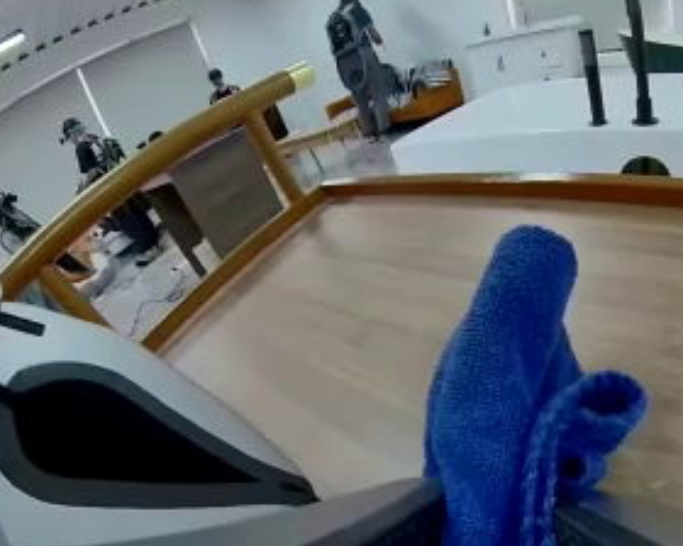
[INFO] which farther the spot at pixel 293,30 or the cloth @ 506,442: the spot at pixel 293,30
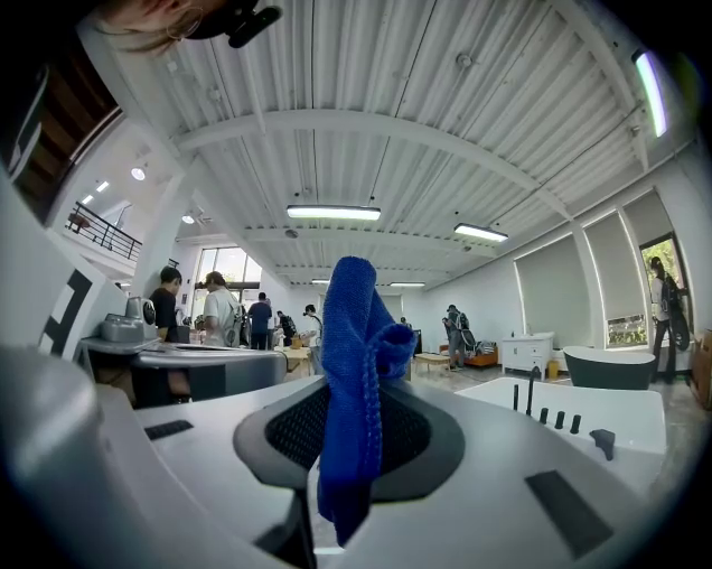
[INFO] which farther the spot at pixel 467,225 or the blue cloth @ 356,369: the spot at pixel 467,225
